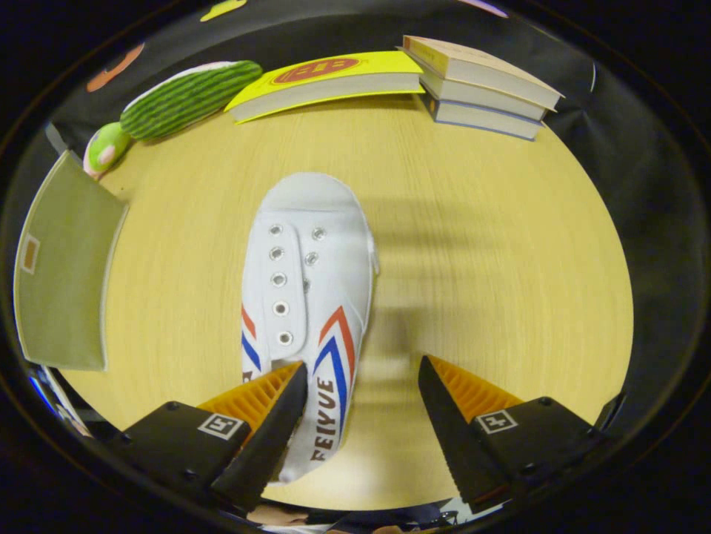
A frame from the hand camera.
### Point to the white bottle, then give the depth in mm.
I can't find the white bottle in this picture.

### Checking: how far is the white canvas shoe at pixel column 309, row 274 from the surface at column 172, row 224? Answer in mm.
Somewhere around 210 millimeters.

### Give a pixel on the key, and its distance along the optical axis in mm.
This image doesn't seem to have a key in it.

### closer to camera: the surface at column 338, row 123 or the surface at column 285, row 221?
The surface at column 285, row 221 is in front.

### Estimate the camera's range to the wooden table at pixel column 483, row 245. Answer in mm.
Roughly 186 millimeters from the viewpoint.

